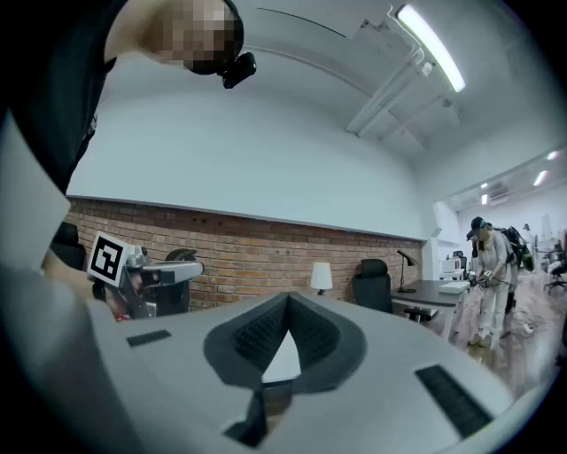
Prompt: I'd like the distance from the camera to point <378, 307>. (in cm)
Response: About 101 cm.

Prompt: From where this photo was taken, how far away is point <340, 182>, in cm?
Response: About 121 cm.

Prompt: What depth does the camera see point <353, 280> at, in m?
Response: About 1.10 m.

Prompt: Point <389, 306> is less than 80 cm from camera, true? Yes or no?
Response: No.

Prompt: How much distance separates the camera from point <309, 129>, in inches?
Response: About 49 in.

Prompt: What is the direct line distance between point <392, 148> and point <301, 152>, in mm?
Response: About 2193 mm.

